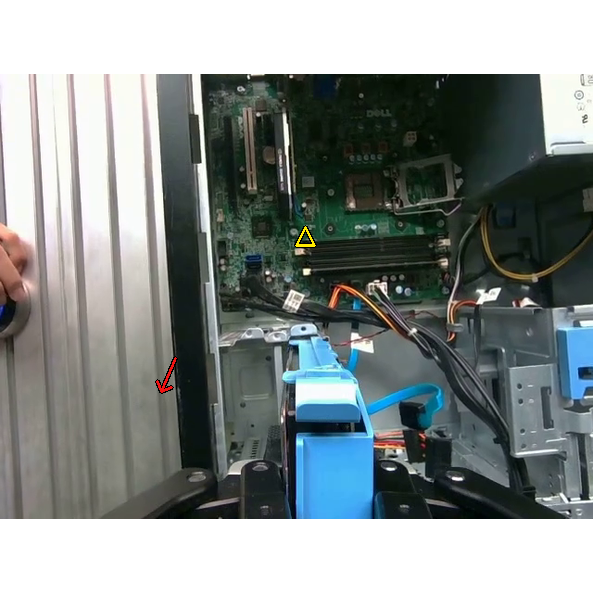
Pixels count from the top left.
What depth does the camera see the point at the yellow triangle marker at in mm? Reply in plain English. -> The camera is 387 mm from the point at the yellow triangle marker.
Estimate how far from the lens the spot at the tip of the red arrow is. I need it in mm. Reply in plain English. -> Maybe 397 mm.
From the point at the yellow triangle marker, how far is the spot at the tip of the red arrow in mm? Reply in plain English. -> Looks like 227 mm.
